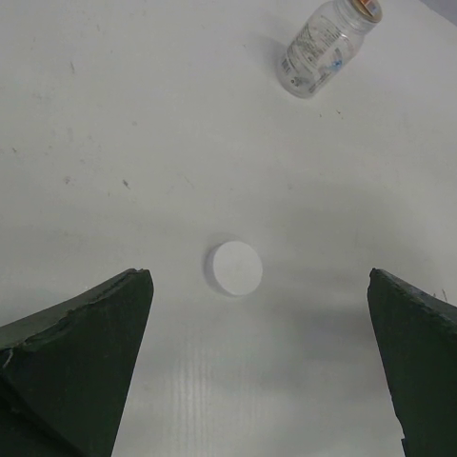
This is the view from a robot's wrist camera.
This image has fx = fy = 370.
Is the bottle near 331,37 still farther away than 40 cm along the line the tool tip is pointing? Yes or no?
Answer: no
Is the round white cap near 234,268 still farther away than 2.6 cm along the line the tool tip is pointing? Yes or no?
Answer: yes
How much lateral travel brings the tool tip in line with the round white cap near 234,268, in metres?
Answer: 0.017 m left, roughly.
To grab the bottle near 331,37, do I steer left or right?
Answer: Easy: right.
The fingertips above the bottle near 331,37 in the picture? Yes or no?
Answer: No.
